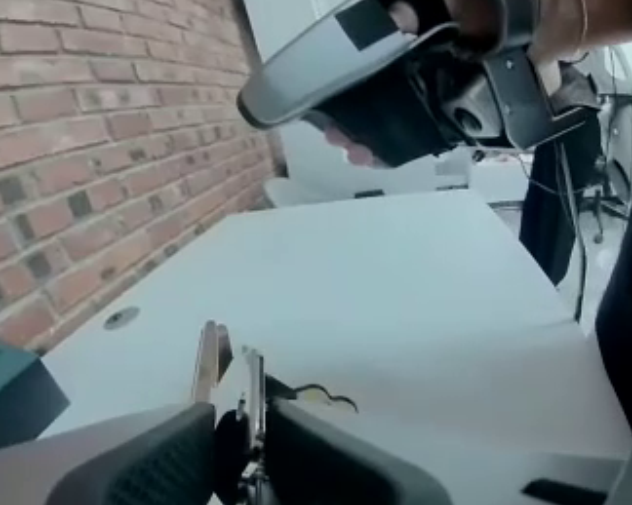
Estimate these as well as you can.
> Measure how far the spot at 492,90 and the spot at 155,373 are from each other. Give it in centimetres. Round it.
Approximately 35 centimetres.
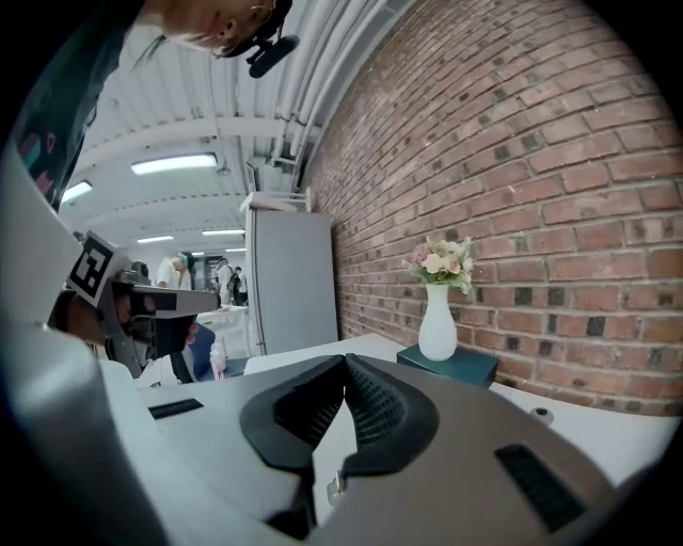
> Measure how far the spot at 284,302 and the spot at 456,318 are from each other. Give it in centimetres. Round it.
Approximately 93 centimetres.
